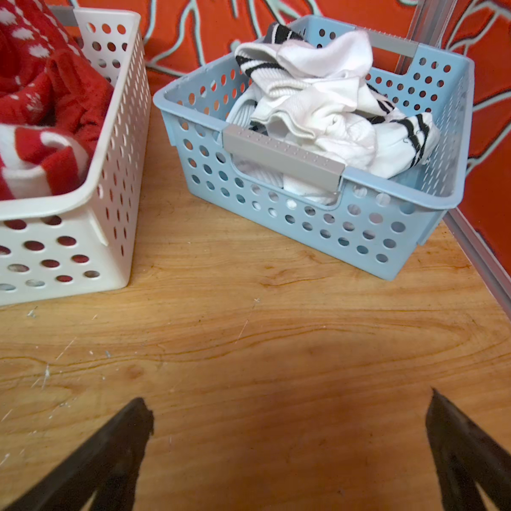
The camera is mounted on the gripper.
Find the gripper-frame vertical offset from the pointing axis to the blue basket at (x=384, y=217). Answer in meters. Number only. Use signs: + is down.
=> -0.024
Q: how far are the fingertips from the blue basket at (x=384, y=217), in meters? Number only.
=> 0.126
